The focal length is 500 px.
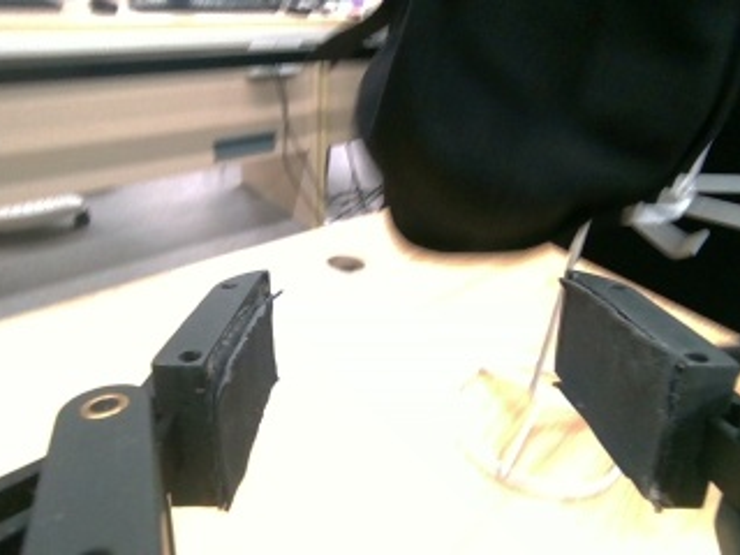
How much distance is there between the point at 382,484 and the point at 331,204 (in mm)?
1642

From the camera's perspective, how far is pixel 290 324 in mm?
484

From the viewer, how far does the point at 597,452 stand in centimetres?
38.0

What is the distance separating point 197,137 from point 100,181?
30.1 centimetres

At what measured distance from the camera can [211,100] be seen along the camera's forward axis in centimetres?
147.1

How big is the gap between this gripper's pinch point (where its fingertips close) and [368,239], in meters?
0.531

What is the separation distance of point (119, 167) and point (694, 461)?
1543mm

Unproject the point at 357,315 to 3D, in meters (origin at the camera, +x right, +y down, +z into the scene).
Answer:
(-0.013, 0.038, 0.503)

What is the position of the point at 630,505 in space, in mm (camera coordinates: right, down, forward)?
(178, 156, 343)

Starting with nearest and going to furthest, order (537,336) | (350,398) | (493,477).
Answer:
(493,477), (350,398), (537,336)

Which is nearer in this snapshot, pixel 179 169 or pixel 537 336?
pixel 537 336

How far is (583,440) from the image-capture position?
0.389 m

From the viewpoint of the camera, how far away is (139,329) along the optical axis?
0.462 m

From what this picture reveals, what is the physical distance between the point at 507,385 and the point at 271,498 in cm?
21.9

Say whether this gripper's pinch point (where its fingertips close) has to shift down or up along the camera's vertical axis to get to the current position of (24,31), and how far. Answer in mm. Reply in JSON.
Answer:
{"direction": "up", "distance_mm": 531}

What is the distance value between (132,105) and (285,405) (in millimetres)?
1239

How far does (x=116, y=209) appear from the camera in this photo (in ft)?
6.317

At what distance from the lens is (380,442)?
1.226 ft

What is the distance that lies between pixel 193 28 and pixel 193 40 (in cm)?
2.8

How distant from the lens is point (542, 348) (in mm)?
478

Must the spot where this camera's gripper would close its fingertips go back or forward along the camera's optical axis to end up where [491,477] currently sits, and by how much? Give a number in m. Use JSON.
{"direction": "forward", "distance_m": 0.243}

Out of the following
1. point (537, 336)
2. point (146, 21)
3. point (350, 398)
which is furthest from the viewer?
point (146, 21)

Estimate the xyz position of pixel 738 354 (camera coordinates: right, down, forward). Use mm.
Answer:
(269, 57, 367)

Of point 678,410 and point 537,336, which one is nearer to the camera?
point 678,410

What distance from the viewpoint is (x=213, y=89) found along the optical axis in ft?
4.795

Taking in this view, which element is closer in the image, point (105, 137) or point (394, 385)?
point (394, 385)

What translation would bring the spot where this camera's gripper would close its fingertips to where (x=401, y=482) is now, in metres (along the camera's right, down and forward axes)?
(0.013, 0.139, 0.235)
